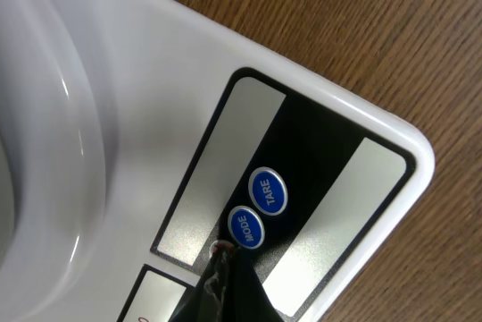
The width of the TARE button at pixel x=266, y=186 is 1 cm.
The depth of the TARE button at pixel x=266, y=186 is 8 cm.
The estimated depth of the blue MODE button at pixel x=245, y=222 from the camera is 9 cm.
